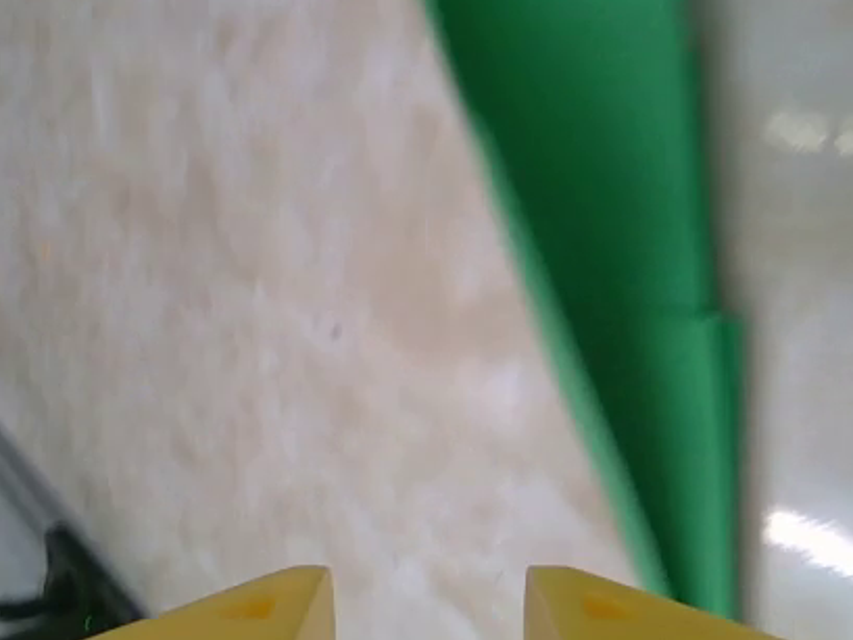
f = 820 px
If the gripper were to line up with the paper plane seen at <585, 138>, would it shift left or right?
Right.
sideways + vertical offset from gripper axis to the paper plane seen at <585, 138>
Right 31 millimetres, then up 30 millimetres.
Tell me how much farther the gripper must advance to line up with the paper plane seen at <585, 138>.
89 millimetres.
